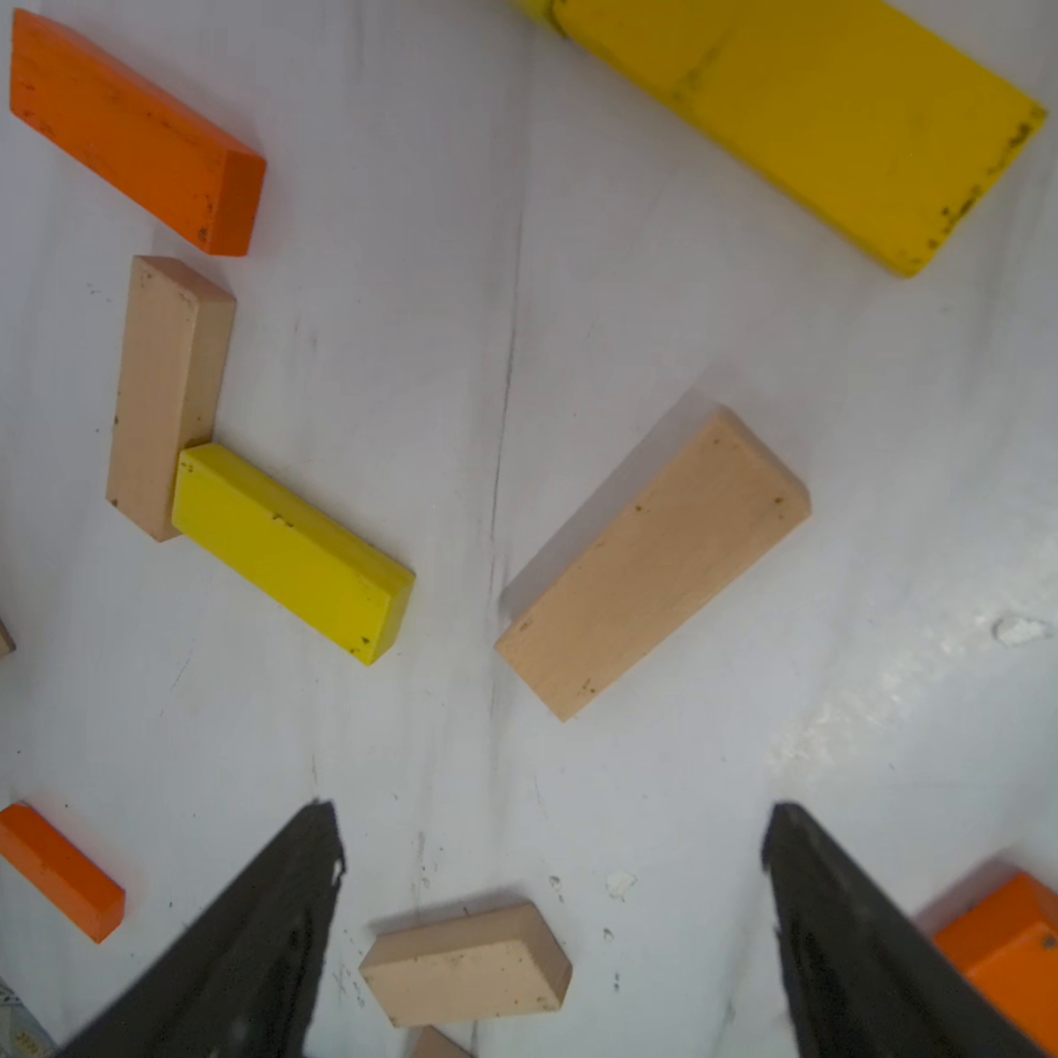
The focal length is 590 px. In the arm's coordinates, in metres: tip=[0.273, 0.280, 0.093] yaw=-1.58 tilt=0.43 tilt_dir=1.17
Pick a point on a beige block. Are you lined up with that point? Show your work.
Beige block: pixel (654, 562)
Where the gripper would land: (652, 641)
Gap right in the image ≈ -0.001 m
Gap up in the image ≈ 0.020 m
Image right, in the arm's axes = (cos(yaw), sin(yaw)) = (cos(-1.58), sin(-1.58)) = (-0.009, -1.000)
Image up, in the arm's axes = (-sin(yaw), cos(yaw)) = (1.000, -0.009)
Move = gap right × image right + gap up × image up = -0.001 × (-0.009, -1.000) + 0.020 × (1.000, -0.009) = (0.020, 0.001) m
New position = tip + move = (0.273, 0.280) + (0.020, 0.001) = (0.293, 0.281) m
Distance to move = √(0.020² + 0.001²) = 0.02002 m
Lined up (within 0.02 m)? 0.02002 ≥ 0.02, so no
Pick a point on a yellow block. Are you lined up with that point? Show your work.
Yellow block: pixel (290, 548)
Where the gripper would land: (652, 641)
Gap right in the image ≈ -0.120 m
Gap up in the image ≈ 0.006 m
Image right, in the arm's axes = (cos(yaw), sin(yaw)) = (cos(-1.58), sin(-1.58)) = (-0.009, -1.000)
Image up, in the arm's axes = (-sin(yaw), cos(yaw)) = (1.000, -0.009)
Move = gap right × image right + gap up × image up = -0.120 × (-0.009, -1.000) + 0.006 × (1.000, -0.009) = (0.007, 0.120) m
New position = tip + move = (0.273, 0.280) + (0.007, 0.120) = (0.280, 0.400) m
Distance to move = √(0.007² + 0.120²) = 0.120 m
Lined up (within 0.02 m)? 0.120 ≥ 0.02, so no
